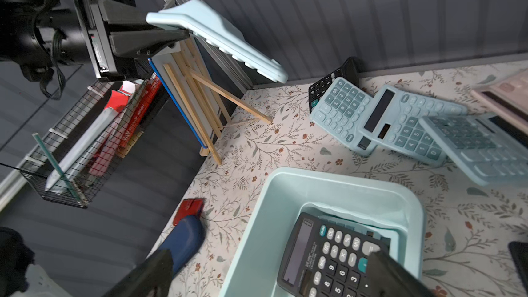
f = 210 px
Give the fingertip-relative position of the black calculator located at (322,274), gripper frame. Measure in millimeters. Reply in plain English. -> I'd say 76 mm right, 218 mm down and 137 mm forward.
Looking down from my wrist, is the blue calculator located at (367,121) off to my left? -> no
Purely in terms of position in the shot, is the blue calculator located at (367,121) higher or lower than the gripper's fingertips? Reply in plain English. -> In the shot, the blue calculator located at (367,121) appears higher than the gripper's fingertips.
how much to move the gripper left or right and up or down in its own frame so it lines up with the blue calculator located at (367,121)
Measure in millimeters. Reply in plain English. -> The alignment correction needed for the blue calculator located at (367,121) in the end effector's frame is 192 mm right and 63 mm down.
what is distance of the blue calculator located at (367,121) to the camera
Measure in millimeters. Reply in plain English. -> The blue calculator located at (367,121) sits about 420 mm away.
